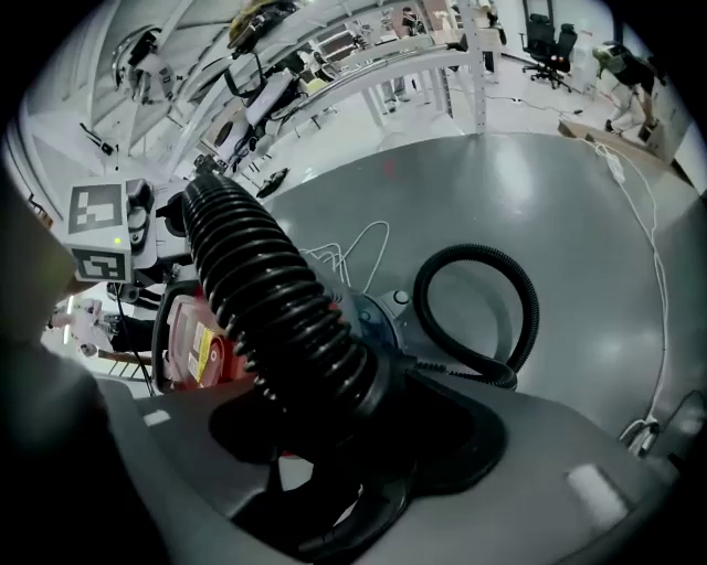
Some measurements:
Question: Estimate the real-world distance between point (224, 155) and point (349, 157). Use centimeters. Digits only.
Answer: 83.1

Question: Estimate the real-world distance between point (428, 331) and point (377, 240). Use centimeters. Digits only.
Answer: 35.0

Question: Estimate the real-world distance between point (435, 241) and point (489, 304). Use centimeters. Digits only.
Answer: 24.6

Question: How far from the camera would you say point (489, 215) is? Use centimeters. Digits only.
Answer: 41.9

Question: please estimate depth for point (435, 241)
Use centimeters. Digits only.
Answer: 48.7

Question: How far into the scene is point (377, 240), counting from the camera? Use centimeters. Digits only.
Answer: 58.1

